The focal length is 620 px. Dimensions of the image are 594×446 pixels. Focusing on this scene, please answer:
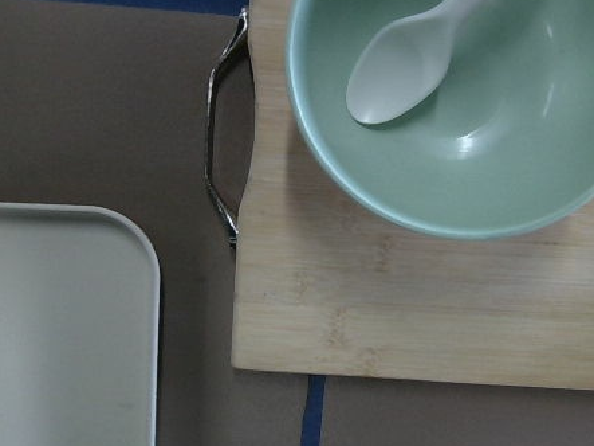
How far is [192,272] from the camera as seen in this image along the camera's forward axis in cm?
32.1

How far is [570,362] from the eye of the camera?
1.007ft

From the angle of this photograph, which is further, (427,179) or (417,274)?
(417,274)

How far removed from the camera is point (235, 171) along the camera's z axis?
31.4cm

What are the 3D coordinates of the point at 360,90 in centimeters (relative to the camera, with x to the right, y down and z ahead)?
(2.7, -5.7, 26.4)

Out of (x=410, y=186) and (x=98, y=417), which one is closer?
(x=410, y=186)

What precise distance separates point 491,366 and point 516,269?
5.0cm

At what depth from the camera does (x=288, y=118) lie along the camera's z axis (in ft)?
0.971

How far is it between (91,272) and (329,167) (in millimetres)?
156

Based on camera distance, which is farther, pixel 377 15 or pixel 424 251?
pixel 424 251

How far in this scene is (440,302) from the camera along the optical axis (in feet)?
0.998

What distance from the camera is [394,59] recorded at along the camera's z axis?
257 millimetres

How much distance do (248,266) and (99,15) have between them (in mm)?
144

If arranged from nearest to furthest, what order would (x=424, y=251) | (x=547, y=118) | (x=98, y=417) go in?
(x=547, y=118)
(x=424, y=251)
(x=98, y=417)

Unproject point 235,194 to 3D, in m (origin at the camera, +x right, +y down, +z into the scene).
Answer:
(-0.031, -0.015, 0.315)

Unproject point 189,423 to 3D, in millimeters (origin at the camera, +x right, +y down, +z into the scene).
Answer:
(-56, 104, 329)

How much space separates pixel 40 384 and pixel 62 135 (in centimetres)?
12.9

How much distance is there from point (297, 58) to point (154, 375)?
183 millimetres

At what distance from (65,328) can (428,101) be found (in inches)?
8.43

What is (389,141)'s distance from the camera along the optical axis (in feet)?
0.886

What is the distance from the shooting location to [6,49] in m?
0.309

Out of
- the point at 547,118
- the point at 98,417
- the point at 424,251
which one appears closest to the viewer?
the point at 547,118

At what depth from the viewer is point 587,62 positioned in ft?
0.797
